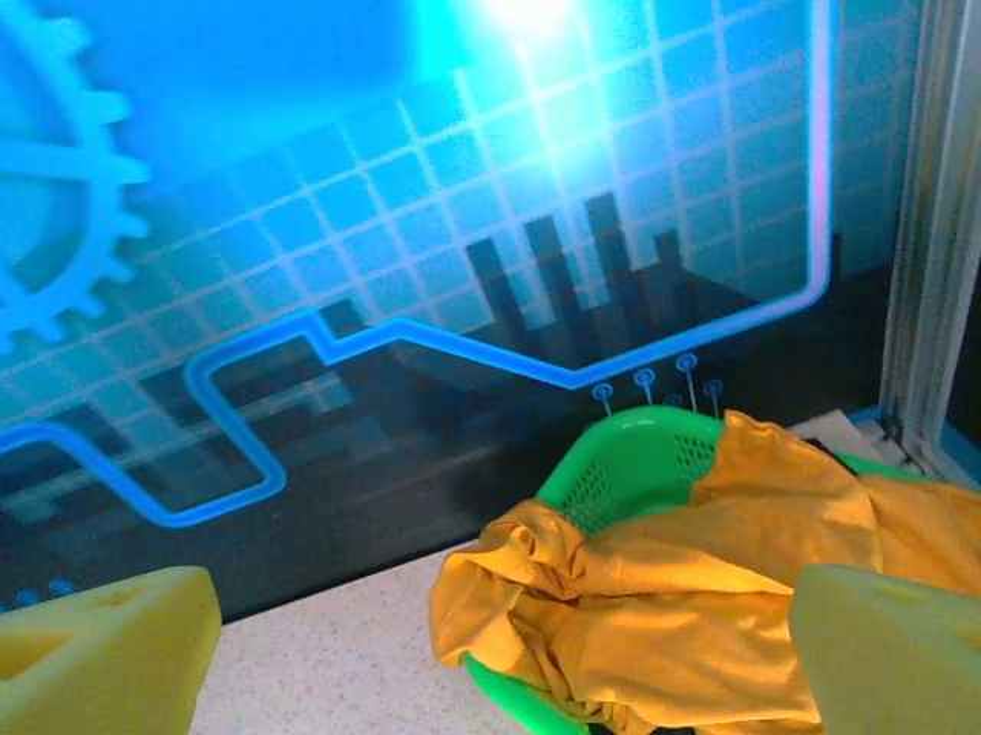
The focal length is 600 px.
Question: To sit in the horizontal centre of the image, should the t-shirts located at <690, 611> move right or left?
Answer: left

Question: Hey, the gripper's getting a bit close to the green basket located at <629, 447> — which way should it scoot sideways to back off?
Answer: left

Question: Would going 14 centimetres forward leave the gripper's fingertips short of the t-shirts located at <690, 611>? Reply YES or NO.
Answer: YES

